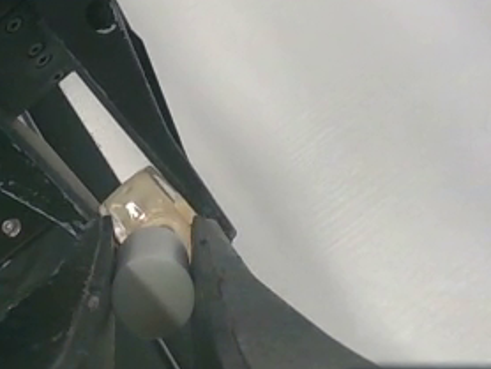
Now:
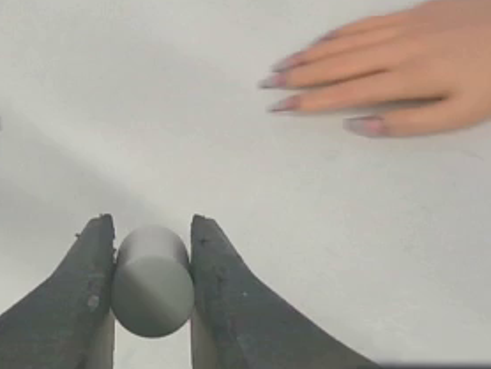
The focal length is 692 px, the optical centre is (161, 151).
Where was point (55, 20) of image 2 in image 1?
out of view
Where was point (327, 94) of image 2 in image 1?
out of view
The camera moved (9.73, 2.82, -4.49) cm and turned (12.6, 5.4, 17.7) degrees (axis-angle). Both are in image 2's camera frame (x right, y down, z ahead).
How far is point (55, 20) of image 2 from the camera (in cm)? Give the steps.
Match in image 1: out of view, so can't triangulate
Depth: about 58.8 cm
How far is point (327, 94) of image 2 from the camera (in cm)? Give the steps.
Match in image 1: out of view, so can't triangulate
Depth: about 44.0 cm
